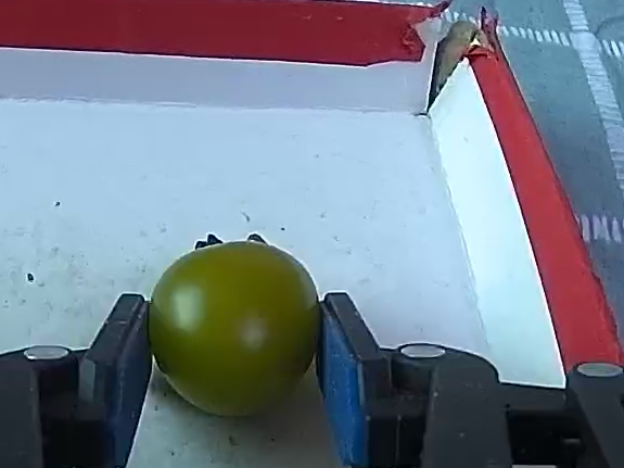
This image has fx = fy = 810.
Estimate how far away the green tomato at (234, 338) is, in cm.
14.0
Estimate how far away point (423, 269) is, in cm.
19.8
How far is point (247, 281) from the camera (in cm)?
13.5
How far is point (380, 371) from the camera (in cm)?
10.0
